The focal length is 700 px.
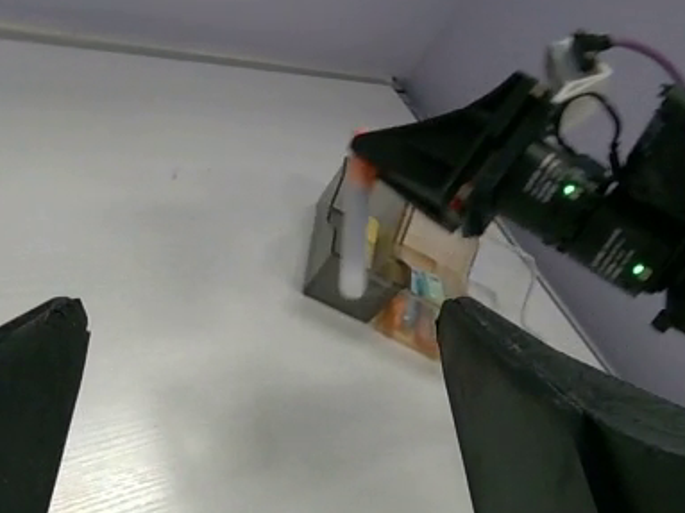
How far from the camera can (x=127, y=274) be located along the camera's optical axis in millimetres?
562

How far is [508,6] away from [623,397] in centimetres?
98.4

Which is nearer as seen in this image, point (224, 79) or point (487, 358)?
point (487, 358)

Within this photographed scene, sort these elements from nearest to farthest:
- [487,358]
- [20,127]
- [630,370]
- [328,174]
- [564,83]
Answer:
[487,358]
[564,83]
[20,127]
[328,174]
[630,370]

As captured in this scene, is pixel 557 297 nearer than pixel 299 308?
No

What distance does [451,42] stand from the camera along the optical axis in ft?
3.48

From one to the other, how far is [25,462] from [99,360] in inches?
15.99

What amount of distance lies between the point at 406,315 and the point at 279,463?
8.20 inches

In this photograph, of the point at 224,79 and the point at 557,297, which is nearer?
the point at 224,79

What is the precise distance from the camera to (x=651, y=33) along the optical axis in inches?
33.31

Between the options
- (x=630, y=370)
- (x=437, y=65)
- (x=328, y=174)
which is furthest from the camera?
(x=437, y=65)

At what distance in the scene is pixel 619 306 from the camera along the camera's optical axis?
90.0 cm

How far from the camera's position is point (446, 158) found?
1.460 feet

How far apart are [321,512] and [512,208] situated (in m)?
0.26

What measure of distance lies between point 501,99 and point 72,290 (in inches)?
13.37

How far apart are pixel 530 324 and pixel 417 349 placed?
0.20m

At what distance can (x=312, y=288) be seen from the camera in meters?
0.66

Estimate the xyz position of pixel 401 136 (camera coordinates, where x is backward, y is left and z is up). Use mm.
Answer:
(-461, -38, 79)

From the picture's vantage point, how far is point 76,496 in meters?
0.43

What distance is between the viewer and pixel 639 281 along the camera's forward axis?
1.381 ft

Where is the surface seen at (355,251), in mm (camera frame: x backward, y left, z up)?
(-479, -8, 4)

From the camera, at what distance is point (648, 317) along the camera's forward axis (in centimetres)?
87.5

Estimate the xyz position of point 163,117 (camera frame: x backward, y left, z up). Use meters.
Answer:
(-0.718, 0.188, 0.147)
